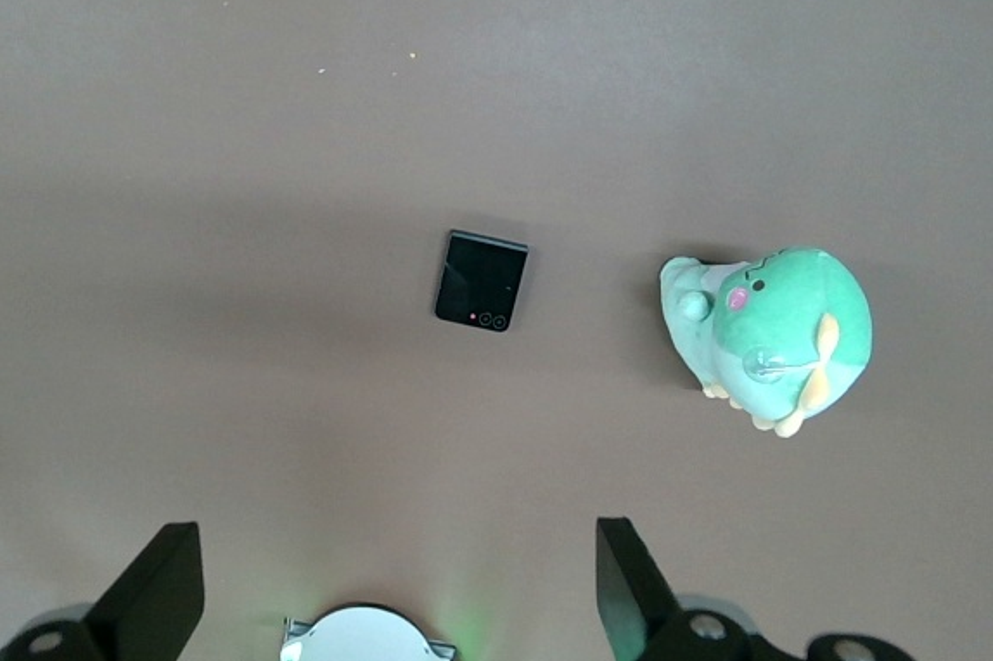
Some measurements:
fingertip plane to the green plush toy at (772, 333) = 282 millimetres.
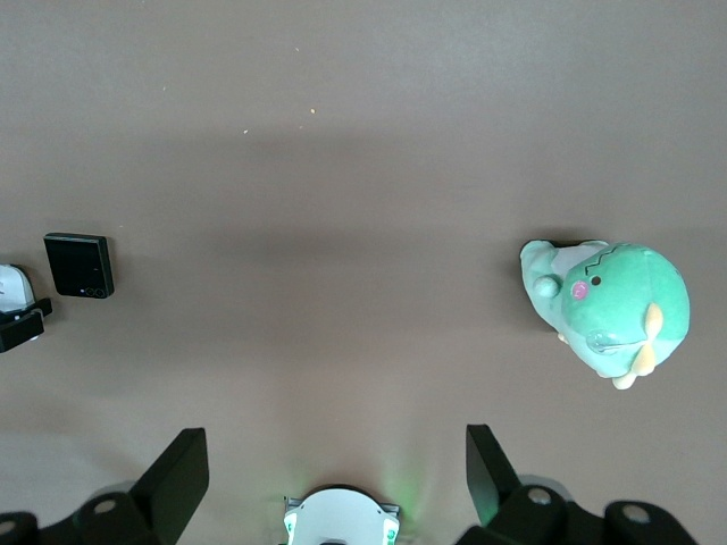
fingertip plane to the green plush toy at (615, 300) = 207 millimetres.
